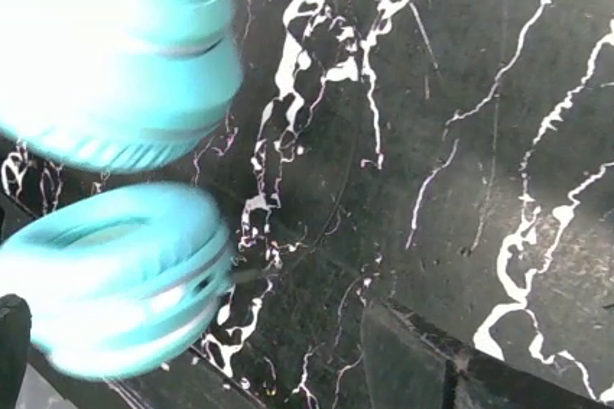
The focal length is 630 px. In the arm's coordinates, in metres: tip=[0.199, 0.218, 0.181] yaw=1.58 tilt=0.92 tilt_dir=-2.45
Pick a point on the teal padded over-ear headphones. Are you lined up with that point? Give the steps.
Teal padded over-ear headphones: pixel (94, 75)
Going straight down, the gripper lands at: (445, 214)
Error right in the picture: about -0.032 m
Error up in the picture: about 0.054 m
Picture right, in the arm's axes = (cos(yaw), sin(yaw)) = (cos(1.58), sin(1.58)) = (-0.009, 1.000)
Picture up, in the arm's axes = (-sin(yaw), cos(yaw)) = (-1.000, -0.009)
Move = error right * picture right + error up * picture up = -0.032 * (-0.009, 1.000) + 0.054 * (-1.000, -0.009) = (-0.054, -0.032) m
Goal = tip + move = (0.199, 0.218) + (-0.054, -0.032) = (0.145, 0.186) m
Length of the move = sqrt((-0.054)^2 + (-0.032)^2) = 0.063 m
Lined up (within 0.02 m)? 0.063 >= 0.02, so no
